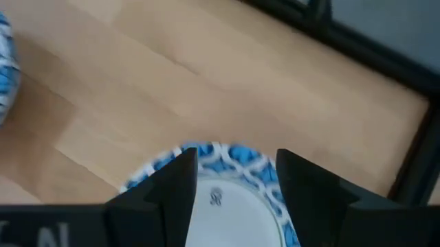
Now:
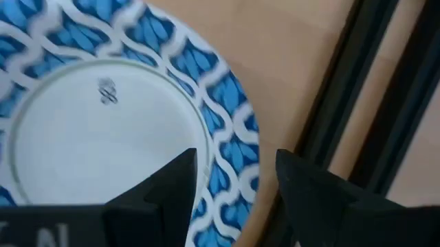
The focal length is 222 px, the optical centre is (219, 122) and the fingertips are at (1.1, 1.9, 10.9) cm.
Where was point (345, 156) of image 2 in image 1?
out of view
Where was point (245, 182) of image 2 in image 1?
out of view
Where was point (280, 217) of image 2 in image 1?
out of view
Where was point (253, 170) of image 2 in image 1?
out of view
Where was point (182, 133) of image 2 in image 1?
[264, 237]
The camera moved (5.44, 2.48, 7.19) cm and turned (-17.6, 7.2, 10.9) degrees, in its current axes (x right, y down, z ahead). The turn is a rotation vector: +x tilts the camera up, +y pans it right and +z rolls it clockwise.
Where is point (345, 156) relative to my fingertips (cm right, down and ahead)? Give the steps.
In image 1: out of view, so can't triangulate
Depth by eye: about 17.2 cm
Right of the camera: about 9.9 cm
Down from the camera: about 2.7 cm
Offset = (right, down, depth) - fingertips = (9.9, 2.7, 17.2) - (1.1, 1.9, 10.9) = (8.8, 0.8, 6.3) cm
Between the fingers? no
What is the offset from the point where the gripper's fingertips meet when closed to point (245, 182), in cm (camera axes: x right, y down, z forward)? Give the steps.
In image 1: out of view, so can't triangulate
Depth by eye: about 13.6 cm
Right of the camera = (x - centre x) * depth / focal length = (245 - 219) * 13.6 / 222 = 1.6 cm
Down from the camera = (y - centre y) * depth / focal length = (182 - 122) * 13.6 / 222 = 3.7 cm
Offset = (right, down, depth) - fingertips = (1.6, 3.7, 13.6) - (1.1, 1.9, 10.9) = (0.5, 1.8, 2.7) cm
Between the fingers? no
